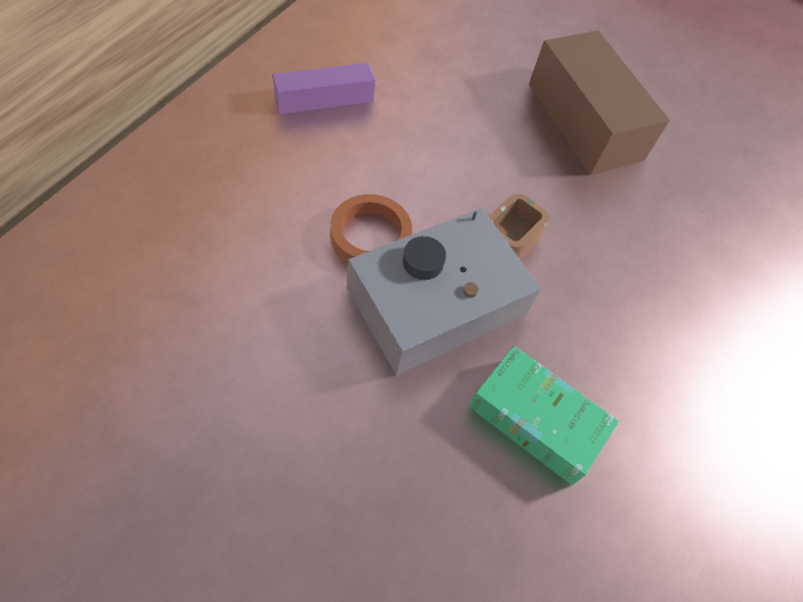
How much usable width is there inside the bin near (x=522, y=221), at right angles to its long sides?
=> 42 millimetres
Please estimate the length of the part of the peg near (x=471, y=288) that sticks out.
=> 7 millimetres
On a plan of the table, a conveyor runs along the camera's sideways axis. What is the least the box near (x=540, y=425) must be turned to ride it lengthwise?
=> 38°
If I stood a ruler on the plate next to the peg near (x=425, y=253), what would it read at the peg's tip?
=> 18 millimetres
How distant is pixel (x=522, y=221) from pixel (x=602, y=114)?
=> 183 millimetres
